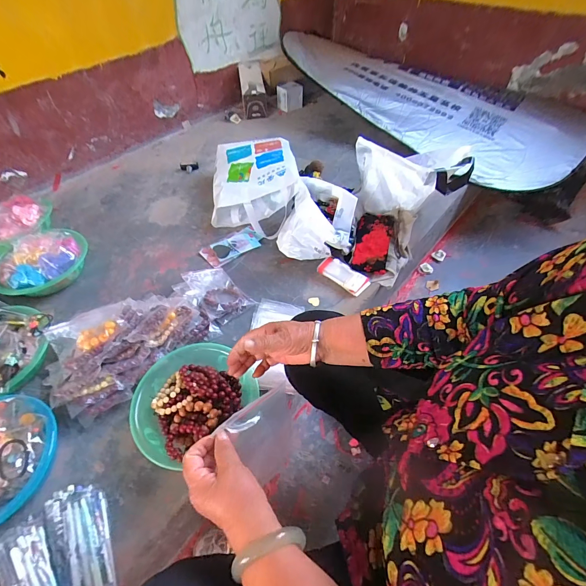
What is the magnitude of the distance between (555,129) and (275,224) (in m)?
1.231

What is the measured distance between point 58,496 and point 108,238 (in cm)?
72.8

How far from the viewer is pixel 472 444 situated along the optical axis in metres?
0.233

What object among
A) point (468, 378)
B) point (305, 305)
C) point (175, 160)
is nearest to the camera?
point (468, 378)

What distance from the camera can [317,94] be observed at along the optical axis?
5.250 ft

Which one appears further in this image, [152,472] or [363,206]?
[363,206]

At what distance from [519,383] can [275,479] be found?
2.189 feet

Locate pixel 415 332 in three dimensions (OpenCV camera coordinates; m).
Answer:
(0.159, 0.052, 0.419)

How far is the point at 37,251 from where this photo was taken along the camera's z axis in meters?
0.840

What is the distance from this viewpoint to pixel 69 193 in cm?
119.4

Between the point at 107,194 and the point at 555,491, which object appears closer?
the point at 555,491

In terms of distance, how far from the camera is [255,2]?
1.580m

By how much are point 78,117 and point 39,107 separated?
0.120 m

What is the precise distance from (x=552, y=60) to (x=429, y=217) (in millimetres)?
1126

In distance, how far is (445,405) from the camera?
280 mm

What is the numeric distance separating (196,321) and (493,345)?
23.98 inches

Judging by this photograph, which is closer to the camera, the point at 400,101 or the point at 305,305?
the point at 305,305

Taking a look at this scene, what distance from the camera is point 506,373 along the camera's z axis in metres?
0.242

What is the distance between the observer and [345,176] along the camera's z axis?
1256 mm

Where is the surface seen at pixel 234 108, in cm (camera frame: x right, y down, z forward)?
(-29.1, -91.7, 158.4)

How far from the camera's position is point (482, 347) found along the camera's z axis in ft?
0.954

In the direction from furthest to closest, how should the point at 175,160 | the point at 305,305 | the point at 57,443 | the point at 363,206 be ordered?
the point at 175,160, the point at 363,206, the point at 305,305, the point at 57,443

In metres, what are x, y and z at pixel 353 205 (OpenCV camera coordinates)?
(0.166, -0.240, 0.874)
